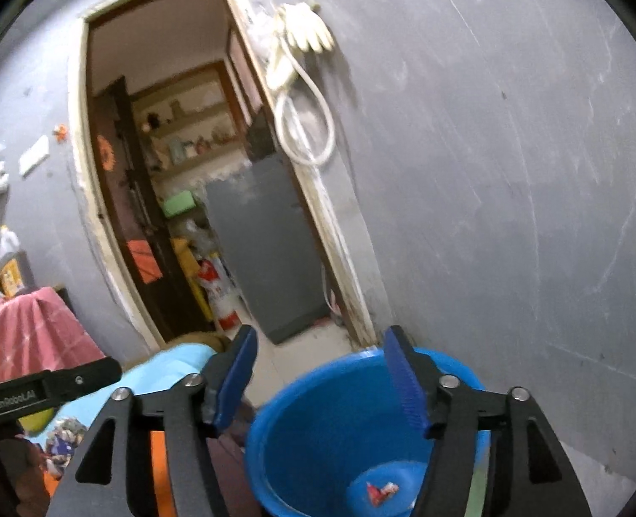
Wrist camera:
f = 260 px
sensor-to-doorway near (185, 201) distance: 166.1 cm
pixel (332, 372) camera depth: 34.7 cm
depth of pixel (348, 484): 32.4 cm
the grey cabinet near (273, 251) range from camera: 117.5 cm
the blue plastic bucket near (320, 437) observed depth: 32.3 cm
